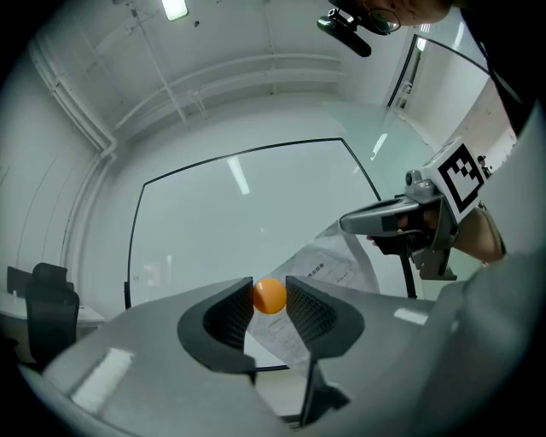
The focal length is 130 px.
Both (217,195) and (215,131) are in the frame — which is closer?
(217,195)

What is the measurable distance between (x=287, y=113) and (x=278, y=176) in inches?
53.59

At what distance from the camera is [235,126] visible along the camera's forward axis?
1254 mm

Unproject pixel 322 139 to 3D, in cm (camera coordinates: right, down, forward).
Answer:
(26.5, -40.9, 59.9)

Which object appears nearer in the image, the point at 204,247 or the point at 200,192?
the point at 204,247

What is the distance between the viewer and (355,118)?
118.1cm

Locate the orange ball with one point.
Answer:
[270, 296]

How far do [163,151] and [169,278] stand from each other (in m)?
1.703

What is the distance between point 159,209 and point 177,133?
166.5 cm

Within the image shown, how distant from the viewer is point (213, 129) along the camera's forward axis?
4.219ft

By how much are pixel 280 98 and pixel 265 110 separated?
19.47 inches

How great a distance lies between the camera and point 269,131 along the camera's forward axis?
115.3 centimetres

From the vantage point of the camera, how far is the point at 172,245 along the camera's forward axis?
43.3 cm

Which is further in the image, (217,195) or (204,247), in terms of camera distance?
(217,195)

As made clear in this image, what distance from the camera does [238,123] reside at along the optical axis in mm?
1282

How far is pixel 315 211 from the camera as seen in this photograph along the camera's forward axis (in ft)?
1.466

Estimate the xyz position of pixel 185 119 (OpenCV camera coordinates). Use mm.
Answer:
(-1147, -1283, 1273)

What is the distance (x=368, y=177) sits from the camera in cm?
49.0
